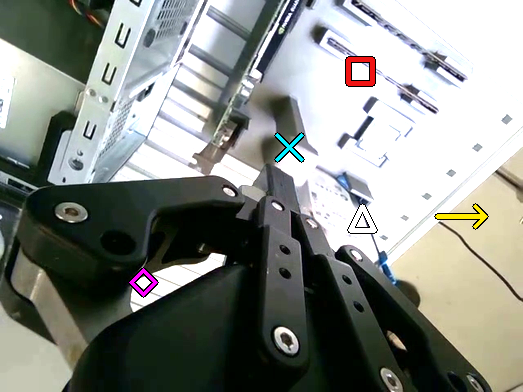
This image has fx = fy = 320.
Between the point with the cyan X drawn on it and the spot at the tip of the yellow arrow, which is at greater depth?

The spot at the tip of the yellow arrow

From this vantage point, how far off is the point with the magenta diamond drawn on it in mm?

About 495 mm

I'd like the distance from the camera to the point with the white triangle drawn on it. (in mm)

About 338 mm

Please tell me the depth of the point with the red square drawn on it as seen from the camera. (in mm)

About 325 mm

